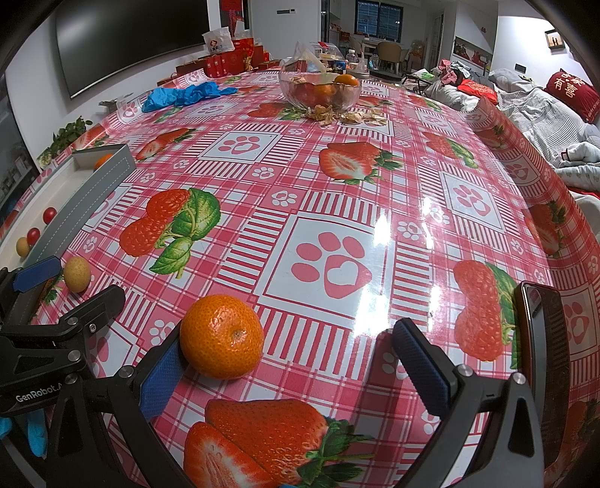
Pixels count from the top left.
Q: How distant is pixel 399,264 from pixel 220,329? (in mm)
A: About 111 mm apart.
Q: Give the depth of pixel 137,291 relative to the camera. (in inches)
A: Close to 5 in.
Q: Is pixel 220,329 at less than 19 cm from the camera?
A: Yes
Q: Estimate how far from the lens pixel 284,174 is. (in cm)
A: 19 cm or so.
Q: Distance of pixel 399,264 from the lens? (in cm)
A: Maybe 14 cm.
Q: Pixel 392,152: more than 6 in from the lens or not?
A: Yes
